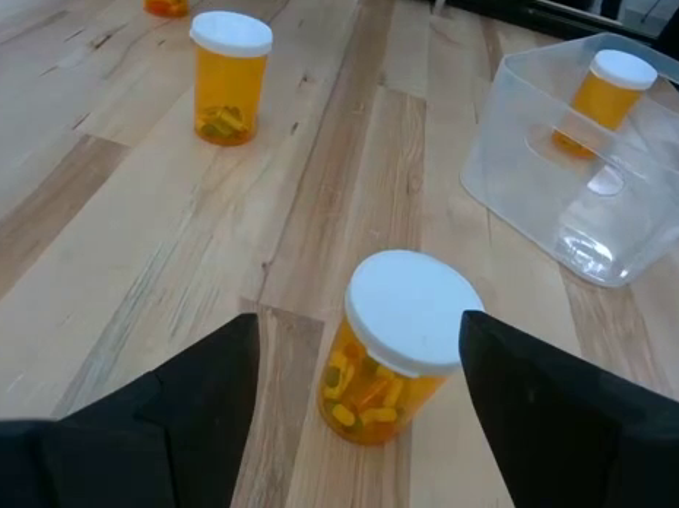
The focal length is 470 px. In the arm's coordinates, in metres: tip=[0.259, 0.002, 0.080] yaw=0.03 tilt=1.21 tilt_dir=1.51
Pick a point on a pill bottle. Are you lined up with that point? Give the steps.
Pill bottle: at (394, 358)
Where the gripper would land if lowered vertically: (290, 493)
Gap right in the image ≈ 0.018 m
Gap up in the image ≈ 0.015 m
Image right, in the arm's axes = (cos(yaw), sin(yaw)) = (cos(0.03), sin(0.03)) = (1.000, 0.030)
Image up, in the arm's axes = (-sin(yaw), cos(yaw)) = (-0.030, 1.000)
Move = gap right · image right + gap up · image up = 0.018 · (1.000, 0.030) + 0.015 · (-0.030, 1.000) = (0.018, 0.016) m
New position = tip + move = (0.259, 0.002) + (0.018, 0.016) = (0.277, 0.018) m
Distance to move = √(0.018² + 0.016²) = 0.024 m
Lined up (within 0.02 m)? 0.024 ≥ 0.02, so no
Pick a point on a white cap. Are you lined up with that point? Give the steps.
White cap: at (411, 295)
Where the gripper would land if lowered vertically: (290, 493)
Gap right in the image ≈ 0.024 m
Gap up in the image ≈ 0.037 m
Image right, in the arm's axes = (cos(yaw), sin(yaw)) = (cos(0.03), sin(0.03)) = (1.000, 0.030)
Image up, in the arm's axes = (-sin(yaw), cos(yaw)) = (-0.030, 1.000)
Move = gap right · image right + gap up · image up = 0.024 · (1.000, 0.030) + 0.037 · (-0.030, 1.000) = (0.023, 0.038) m
New position = tip + move = (0.259, 0.002) + (0.023, 0.038) = (0.282, 0.040) m
Distance to move = √(0.023² + 0.038²) = 0.044 m
Lined up (within 0.02 m)? 0.044 ≥ 0.02, so no
